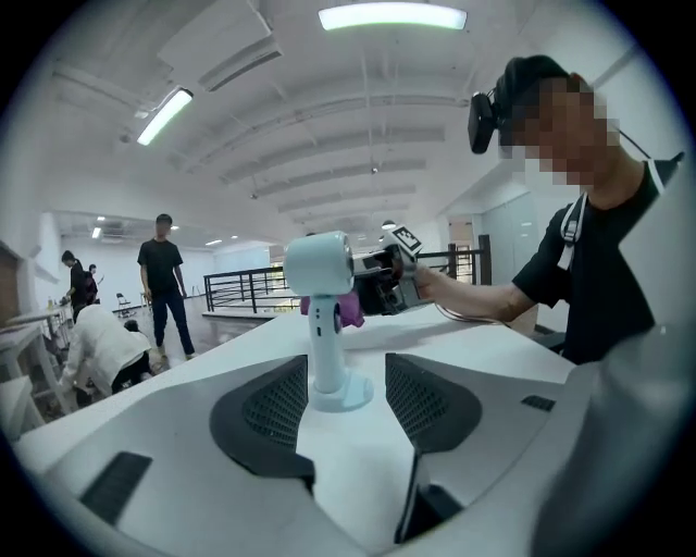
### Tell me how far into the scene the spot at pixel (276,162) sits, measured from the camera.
3.00 metres.

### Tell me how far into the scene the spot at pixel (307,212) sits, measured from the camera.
5.68 metres.

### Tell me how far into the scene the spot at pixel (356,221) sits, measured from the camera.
6.25 metres.

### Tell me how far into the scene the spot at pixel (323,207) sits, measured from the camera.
5.43 metres.

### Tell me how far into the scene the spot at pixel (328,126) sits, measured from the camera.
2.36 metres.

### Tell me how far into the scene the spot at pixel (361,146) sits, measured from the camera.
2.80 metres.

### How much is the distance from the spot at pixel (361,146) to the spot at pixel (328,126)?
0.76 metres.

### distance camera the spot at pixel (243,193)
3.99 metres.

